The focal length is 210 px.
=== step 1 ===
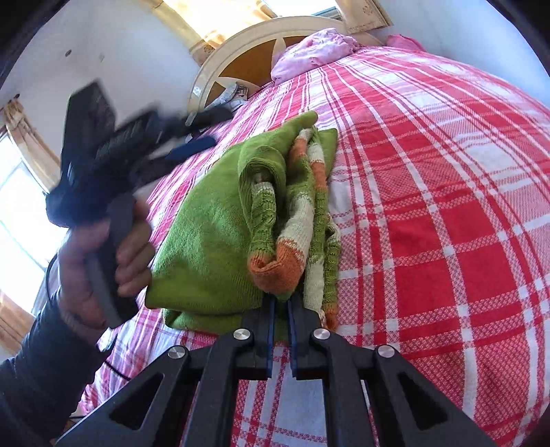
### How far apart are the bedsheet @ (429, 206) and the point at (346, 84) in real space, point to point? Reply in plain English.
Roughly 43.3 centimeters.

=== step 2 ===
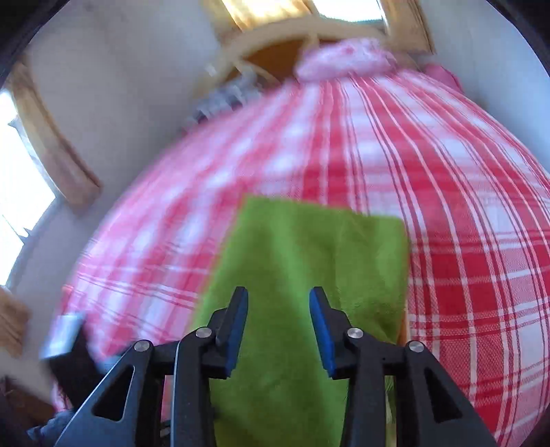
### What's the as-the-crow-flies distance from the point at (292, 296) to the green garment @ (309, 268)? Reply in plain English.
approx 3.0 centimeters

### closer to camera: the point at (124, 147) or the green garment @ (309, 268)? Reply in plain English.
The green garment @ (309, 268) is in front.

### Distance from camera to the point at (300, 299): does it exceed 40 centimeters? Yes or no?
No.

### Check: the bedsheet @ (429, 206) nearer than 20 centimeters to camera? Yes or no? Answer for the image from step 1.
Yes.

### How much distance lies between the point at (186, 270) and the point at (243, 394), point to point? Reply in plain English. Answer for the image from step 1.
They're about 10.7 centimeters apart.

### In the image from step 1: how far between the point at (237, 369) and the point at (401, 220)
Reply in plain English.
The distance is about 12.8 centimeters.

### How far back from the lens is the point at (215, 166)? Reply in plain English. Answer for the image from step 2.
Looks like 51.5 centimeters.

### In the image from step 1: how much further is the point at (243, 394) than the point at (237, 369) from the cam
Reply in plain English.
Around 4.2 centimeters deeper.

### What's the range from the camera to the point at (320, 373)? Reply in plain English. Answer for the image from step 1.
Somewhere near 6.3 centimeters.

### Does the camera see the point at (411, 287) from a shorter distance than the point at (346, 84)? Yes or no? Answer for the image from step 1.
Yes.

